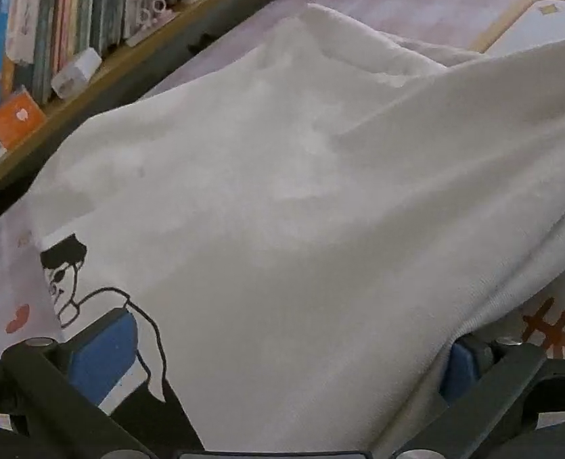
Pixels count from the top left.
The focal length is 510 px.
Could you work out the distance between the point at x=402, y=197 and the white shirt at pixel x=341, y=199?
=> Approx. 0.030 metres
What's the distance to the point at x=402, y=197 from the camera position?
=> Approx. 0.179 metres
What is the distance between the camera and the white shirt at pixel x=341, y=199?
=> Approx. 0.202 metres
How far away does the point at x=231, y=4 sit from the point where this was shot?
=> Approx. 0.542 metres
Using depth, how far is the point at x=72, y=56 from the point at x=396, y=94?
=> Approx. 0.443 metres
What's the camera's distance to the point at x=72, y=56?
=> Approx. 0.527 metres
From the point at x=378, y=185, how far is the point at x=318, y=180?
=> Approx. 0.032 metres
